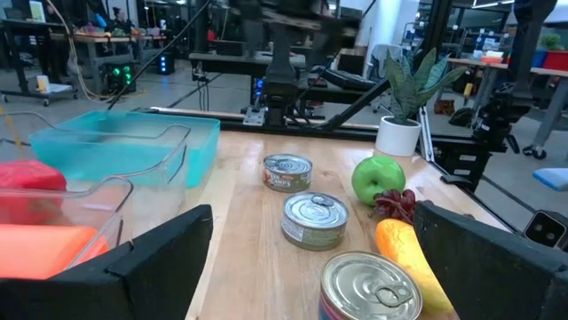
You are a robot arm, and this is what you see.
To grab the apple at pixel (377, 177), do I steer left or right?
Right
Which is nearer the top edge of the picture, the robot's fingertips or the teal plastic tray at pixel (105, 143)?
The teal plastic tray at pixel (105, 143)
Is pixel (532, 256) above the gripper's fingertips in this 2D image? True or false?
False
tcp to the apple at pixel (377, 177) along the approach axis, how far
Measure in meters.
0.311 m
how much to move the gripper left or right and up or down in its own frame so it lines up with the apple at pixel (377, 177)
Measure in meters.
0.129 m to the right and 0.115 m down
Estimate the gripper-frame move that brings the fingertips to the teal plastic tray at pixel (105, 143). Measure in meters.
0.287 m to the left, 0.064 m down and 0.321 m forward
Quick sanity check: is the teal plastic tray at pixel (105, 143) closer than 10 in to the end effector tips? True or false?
False
